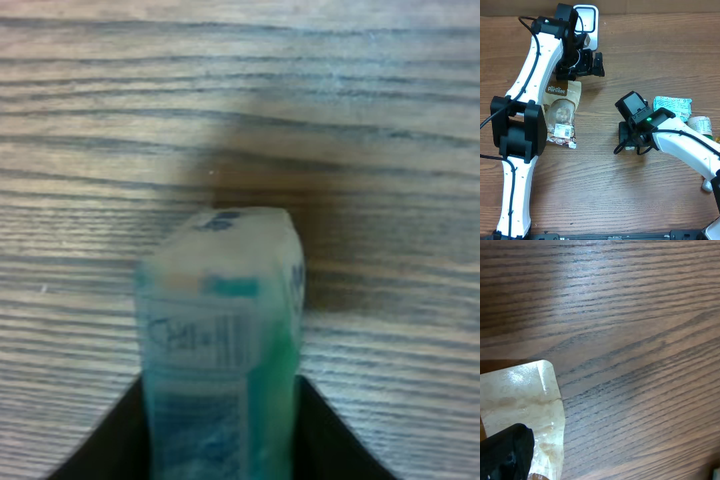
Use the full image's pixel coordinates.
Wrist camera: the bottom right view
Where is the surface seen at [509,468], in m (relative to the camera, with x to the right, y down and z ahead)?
(-0.034, 0.042, 0.089)

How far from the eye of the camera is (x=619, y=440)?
18.3 cm

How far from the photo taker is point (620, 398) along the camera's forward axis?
16.9 cm

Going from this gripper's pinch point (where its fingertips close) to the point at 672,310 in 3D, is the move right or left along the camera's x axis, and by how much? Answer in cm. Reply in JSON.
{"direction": "right", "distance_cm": 3.9}

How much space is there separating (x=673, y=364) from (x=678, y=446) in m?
0.091

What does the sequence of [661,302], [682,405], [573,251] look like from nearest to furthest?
[573,251], [661,302], [682,405]

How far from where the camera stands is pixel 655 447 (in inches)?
7.73

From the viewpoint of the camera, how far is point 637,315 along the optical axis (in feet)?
0.490

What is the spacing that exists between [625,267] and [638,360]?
0.217 ft

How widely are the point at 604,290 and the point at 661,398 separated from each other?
10.0cm

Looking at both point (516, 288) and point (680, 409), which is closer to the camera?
point (516, 288)

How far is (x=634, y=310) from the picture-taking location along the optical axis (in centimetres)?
14.8

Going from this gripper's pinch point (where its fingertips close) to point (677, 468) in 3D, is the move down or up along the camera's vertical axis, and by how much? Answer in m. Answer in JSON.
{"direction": "down", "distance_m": 0.080}

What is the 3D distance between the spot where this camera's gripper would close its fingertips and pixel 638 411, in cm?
8.6

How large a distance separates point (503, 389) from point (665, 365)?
0.372ft

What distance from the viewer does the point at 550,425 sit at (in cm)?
14.9

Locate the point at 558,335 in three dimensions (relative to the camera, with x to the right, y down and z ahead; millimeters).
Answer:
(-25, -16, 142)

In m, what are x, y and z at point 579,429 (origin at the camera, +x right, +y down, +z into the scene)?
(-0.015, 0.053, 0.169)

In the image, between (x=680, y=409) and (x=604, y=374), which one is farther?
(x=680, y=409)

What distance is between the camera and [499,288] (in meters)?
0.127

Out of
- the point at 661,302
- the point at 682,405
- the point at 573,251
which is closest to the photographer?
the point at 573,251

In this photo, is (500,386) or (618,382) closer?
(500,386)

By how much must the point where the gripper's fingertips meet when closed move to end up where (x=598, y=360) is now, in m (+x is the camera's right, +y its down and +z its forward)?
(-0.015, -0.033, 0.060)

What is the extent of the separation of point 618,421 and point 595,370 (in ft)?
0.165

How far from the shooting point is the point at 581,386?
0.518ft

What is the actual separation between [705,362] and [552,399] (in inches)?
5.03

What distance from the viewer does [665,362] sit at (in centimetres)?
16.7
